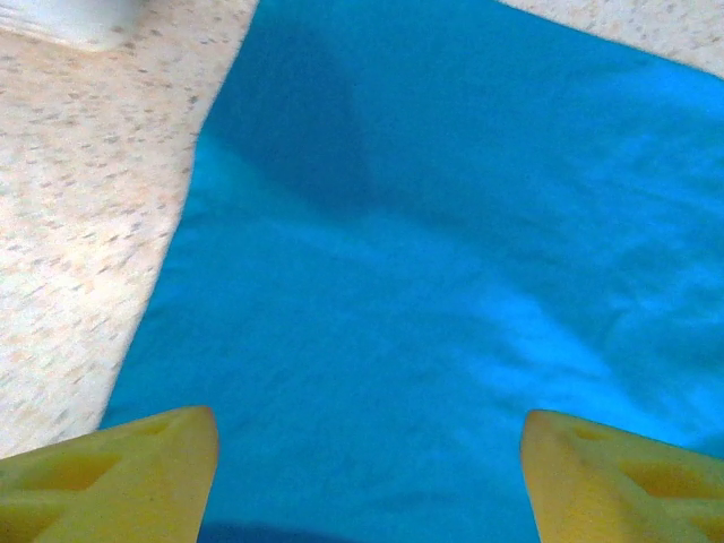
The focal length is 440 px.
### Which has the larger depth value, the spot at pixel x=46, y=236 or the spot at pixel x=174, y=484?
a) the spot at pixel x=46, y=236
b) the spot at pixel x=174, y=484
a)

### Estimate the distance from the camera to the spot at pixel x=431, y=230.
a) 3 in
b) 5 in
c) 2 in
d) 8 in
d)

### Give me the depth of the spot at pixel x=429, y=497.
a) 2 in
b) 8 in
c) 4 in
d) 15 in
b)

